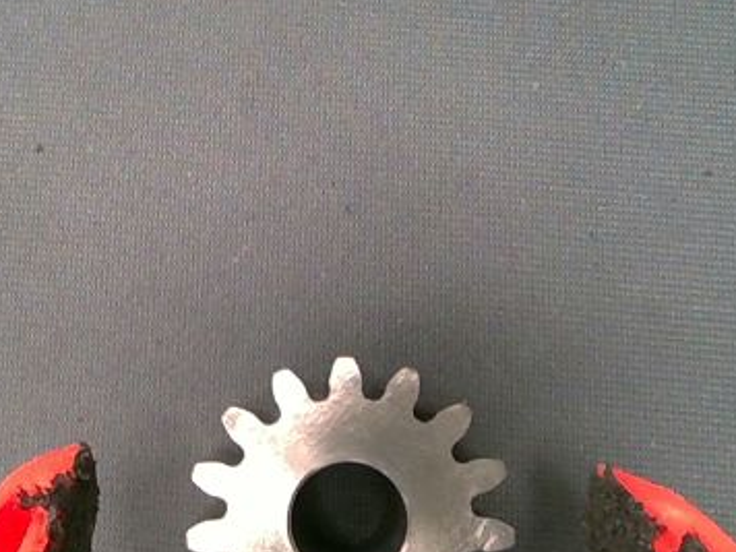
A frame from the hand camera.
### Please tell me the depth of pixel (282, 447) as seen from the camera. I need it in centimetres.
11.6 centimetres.

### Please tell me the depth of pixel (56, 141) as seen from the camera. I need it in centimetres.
12.6 centimetres.

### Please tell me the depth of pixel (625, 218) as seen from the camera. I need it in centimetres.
13.2 centimetres.

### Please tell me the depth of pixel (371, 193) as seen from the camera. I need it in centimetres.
12.9 centimetres.

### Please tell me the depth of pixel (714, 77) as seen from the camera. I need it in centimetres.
13.6 centimetres.

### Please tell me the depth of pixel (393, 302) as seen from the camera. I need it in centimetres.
12.6 centimetres.

